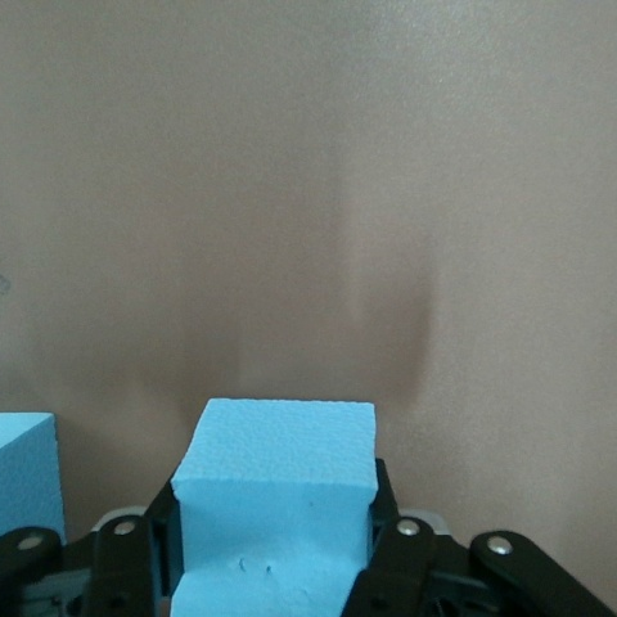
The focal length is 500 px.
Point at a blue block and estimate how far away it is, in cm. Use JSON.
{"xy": [275, 478], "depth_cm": 12.4}
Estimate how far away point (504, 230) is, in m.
0.174
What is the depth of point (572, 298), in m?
0.176
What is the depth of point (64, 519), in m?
0.196
